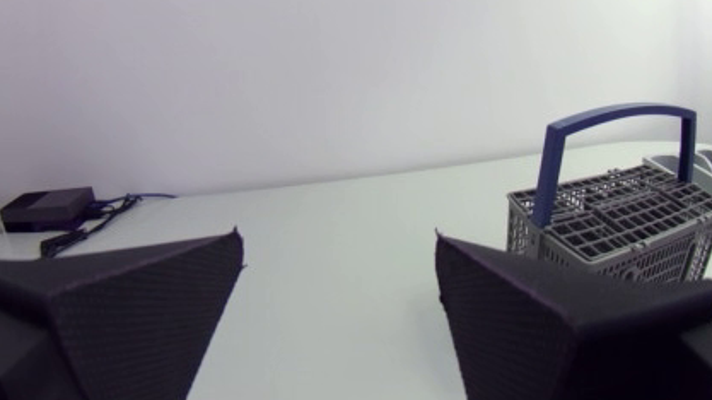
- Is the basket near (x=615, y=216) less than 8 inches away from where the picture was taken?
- no
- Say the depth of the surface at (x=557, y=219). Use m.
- The surface at (x=557, y=219) sits about 0.313 metres away.
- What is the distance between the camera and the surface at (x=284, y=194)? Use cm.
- Depth: 76.7 centimetres.
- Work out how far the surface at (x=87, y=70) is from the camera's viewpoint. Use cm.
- Estimated at 67.0 centimetres.
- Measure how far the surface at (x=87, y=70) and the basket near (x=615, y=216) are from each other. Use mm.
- Approximately 957 millimetres.
